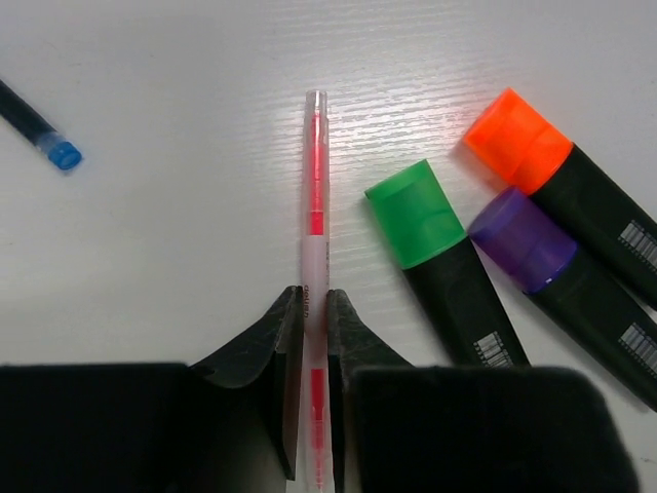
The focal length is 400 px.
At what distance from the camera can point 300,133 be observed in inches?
6.04

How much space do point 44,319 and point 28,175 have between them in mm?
54

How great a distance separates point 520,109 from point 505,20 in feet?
0.14

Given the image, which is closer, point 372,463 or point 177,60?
point 372,463

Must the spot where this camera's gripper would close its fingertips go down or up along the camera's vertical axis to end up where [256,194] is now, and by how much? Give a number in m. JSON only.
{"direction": "up", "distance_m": 0.038}

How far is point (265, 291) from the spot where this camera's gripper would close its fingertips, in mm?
19

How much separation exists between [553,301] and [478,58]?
98 mm

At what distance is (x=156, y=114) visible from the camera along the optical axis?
0.15 m

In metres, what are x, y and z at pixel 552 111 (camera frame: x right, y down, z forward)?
(0.089, -0.057, 0.160)

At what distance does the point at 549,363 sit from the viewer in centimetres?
15.7

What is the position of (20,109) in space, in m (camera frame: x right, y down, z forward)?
(-0.112, -0.052, 0.143)

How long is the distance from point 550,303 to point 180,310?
13.6cm

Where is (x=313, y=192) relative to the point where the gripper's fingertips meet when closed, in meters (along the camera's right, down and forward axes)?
(-0.001, -0.039, 0.003)

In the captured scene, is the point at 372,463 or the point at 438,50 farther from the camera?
the point at 438,50

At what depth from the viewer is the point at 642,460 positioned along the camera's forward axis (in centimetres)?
15.8

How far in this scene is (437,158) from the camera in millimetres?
156

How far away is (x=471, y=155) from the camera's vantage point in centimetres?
15.7

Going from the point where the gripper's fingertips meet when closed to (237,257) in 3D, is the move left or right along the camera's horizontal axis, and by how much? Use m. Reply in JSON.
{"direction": "left", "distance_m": 0.029}

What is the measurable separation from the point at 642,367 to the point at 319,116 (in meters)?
0.15

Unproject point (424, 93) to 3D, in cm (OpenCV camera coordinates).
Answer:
(3.6, -6.2, 15.7)

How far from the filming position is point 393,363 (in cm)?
8.1

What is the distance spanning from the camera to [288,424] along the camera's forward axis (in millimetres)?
101

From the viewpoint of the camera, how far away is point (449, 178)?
15.6 centimetres

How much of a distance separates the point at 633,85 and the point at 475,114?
0.07 meters
